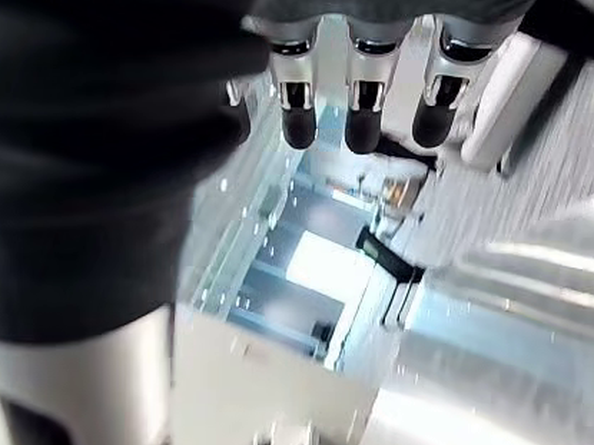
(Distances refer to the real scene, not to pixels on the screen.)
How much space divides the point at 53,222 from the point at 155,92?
0.80 inches

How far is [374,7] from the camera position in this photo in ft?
0.29

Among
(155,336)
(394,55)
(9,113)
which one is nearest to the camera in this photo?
(9,113)

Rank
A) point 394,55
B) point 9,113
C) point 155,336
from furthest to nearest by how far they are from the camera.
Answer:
point 394,55
point 155,336
point 9,113

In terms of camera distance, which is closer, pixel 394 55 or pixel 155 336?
pixel 155 336

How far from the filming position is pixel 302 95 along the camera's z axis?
0.16 m

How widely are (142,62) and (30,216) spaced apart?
0.02 metres

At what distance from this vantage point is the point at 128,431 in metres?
0.07

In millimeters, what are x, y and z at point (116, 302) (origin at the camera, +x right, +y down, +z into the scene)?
(-26, 12, 62)

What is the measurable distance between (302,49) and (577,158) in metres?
1.93

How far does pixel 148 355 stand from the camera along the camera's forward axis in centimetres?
7.0

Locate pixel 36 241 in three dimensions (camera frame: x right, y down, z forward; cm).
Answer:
(-3.3, 0.2, 5.4)

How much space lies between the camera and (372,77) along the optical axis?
0.482 feet

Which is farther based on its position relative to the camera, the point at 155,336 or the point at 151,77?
the point at 155,336

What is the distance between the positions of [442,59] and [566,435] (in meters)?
0.23

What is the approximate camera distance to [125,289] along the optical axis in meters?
0.06

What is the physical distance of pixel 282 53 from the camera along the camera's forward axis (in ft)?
0.44

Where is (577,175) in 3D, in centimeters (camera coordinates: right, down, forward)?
(108.2, -18.3, 166.6)

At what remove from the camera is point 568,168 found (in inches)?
68.64

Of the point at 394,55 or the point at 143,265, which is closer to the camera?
the point at 143,265

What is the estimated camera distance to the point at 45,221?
52 mm

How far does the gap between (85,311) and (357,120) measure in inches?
5.26
